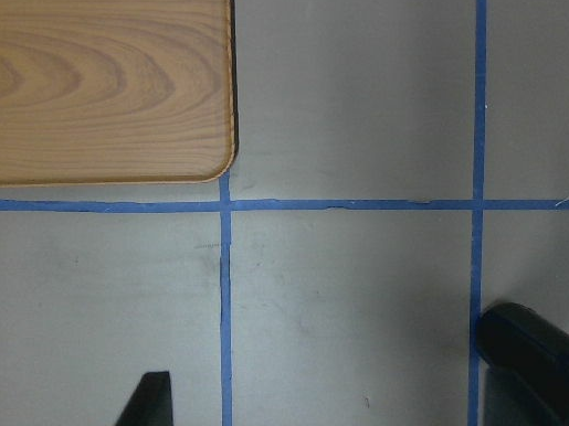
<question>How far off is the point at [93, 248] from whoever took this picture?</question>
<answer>~50.5 centimeters</answer>
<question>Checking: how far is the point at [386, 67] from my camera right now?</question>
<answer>~47.7 centimeters</answer>
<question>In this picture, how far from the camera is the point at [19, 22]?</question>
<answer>~48.4 centimeters</answer>
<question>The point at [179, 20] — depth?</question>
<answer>~47.8 centimeters</answer>
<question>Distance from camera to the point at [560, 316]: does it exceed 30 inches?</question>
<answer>No</answer>
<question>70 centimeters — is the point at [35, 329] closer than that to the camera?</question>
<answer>Yes</answer>
